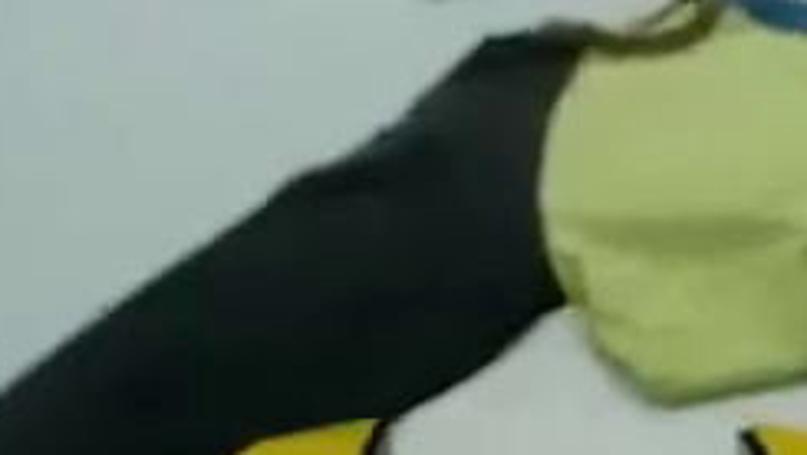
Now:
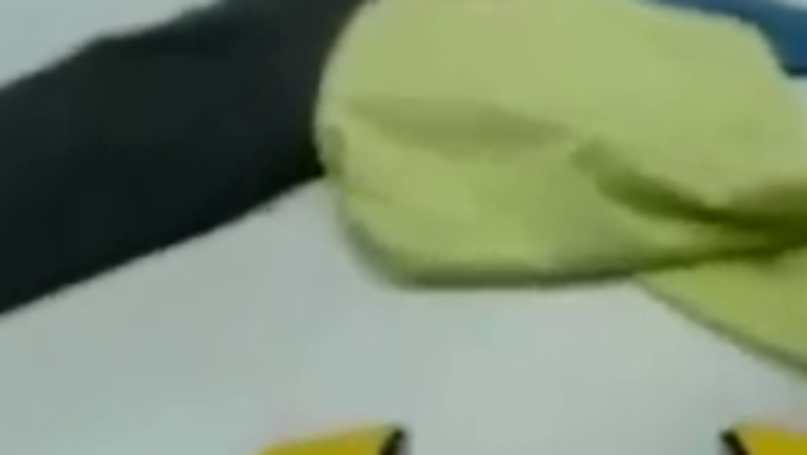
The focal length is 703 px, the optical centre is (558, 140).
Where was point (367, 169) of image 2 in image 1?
[606, 289]
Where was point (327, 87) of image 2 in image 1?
[548, 202]
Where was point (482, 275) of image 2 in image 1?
[736, 385]
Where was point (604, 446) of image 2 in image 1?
out of view
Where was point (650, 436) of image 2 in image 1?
out of view
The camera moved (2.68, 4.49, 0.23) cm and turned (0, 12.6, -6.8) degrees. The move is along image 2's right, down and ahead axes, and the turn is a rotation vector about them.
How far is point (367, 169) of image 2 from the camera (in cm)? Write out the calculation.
Same point in image 1: (606, 289)
Lens distortion: small
With the camera's turn undone = (606, 289) rotated by (0, -12.6, 6.8) degrees = (433, 286)
Disparity in y = 286 - 169 = 117 px
Pixels from centre = 286 - 140 = 146 px
Depth = (focal length * move down - pixels from centre * move ahead) / disparity = (703 * 4.49 - 146 * 0.23) / 117 = (3156.47 - 33.58) / 117 = 3122.89 / 117 = 26.7 cm
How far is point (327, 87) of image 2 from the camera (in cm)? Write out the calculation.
Same point in image 1: (548, 202)
Lens distortion: too large to triangulate
Estimated depth ≈ 30.0 cm
